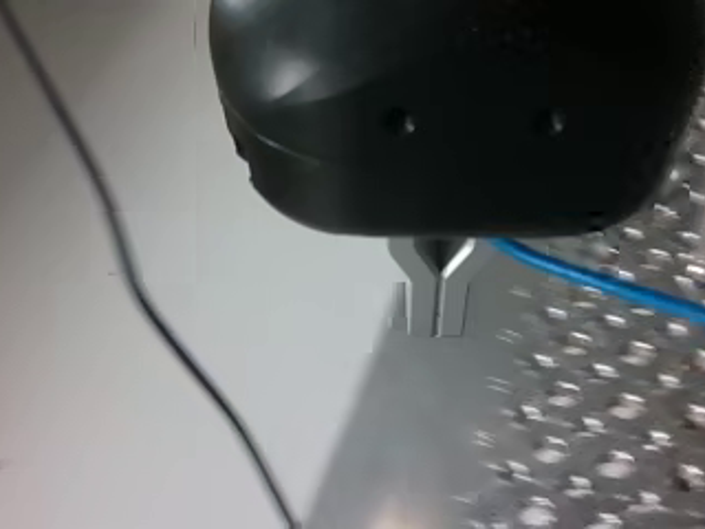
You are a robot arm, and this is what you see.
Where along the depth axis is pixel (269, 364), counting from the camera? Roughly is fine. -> 27 centimeters from the camera.
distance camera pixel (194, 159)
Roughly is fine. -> Pixel (194, 159) sits about 37 centimeters away.
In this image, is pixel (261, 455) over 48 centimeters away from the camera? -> No
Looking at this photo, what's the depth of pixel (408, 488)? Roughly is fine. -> Close to 22 centimeters.
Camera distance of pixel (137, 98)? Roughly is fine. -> It's 44 centimeters away.
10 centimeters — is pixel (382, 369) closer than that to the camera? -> No
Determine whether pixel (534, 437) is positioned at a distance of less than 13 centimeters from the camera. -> No
